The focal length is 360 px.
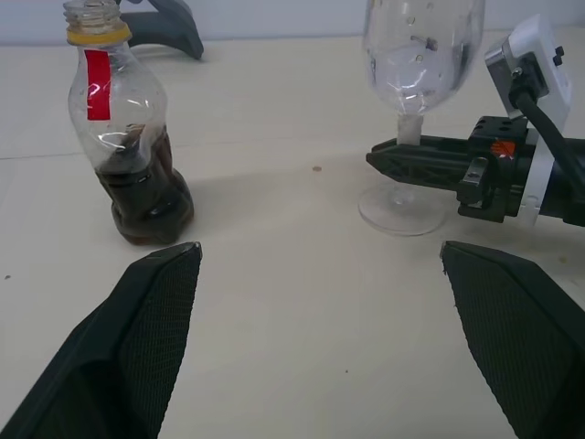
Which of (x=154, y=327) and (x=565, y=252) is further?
(x=565, y=252)

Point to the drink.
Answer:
(147,196)

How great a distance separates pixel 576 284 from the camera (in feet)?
0.787

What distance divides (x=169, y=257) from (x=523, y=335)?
0.250 feet

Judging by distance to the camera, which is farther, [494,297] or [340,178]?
[340,178]

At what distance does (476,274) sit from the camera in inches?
3.35

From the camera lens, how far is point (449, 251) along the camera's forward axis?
0.326ft

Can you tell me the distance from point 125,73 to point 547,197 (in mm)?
256

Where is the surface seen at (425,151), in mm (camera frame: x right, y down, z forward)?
(92, -49, 245)

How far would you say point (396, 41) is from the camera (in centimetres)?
20.8

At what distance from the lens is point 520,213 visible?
21.9 centimetres

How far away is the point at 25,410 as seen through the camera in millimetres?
53

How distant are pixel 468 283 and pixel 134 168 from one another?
0.664 ft

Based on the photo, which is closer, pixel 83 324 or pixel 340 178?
pixel 83 324

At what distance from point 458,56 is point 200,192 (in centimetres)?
22.1

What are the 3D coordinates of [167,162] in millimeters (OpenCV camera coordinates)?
(-88, -43, 256)

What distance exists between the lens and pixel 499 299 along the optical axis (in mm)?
76

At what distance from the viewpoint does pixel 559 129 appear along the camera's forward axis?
0.201 meters
